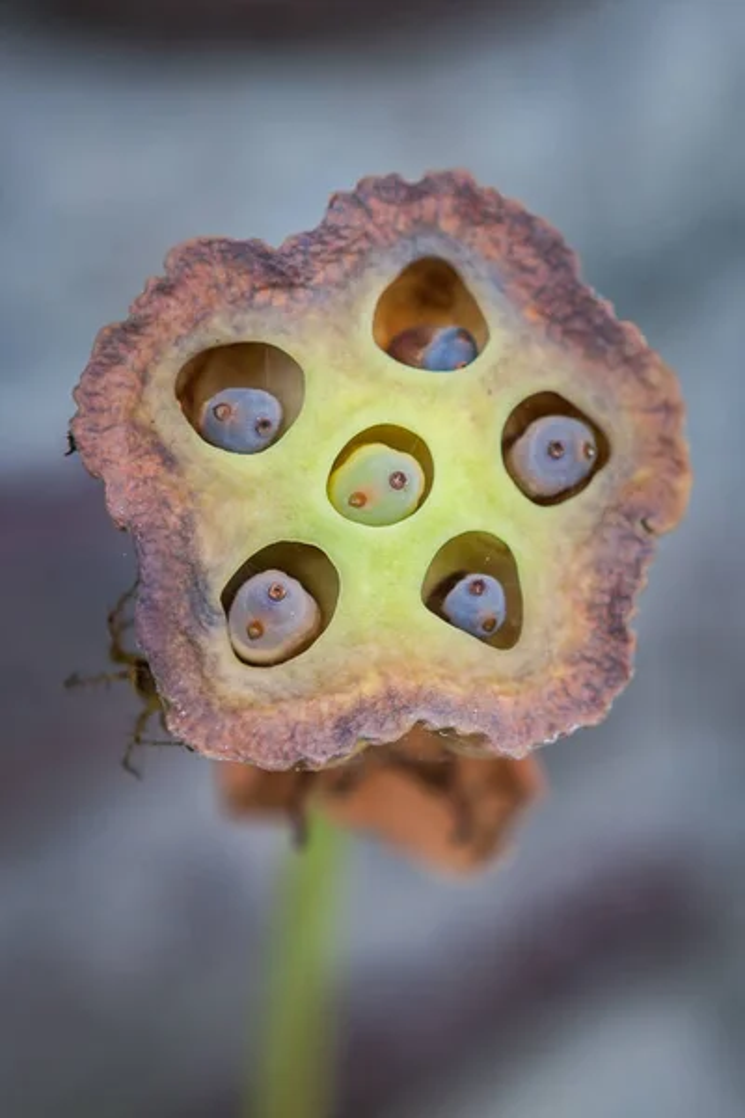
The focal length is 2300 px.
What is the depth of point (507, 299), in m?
0.252
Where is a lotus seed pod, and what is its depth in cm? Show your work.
Pixel: (470, 492)
Edge pixels: (246, 241), (537, 744)
Apparent size = √((537 − 246)² + (744 − 241)²) = 581 px
True size ≈ 6.1 cm
Depth = focal length × true size / apparent size = 2300 × 6.1 / 581 = 24.1 cm
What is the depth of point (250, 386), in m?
0.249
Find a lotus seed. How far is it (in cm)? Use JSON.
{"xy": [272, 619], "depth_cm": 23.4}
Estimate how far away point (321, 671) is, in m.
0.232
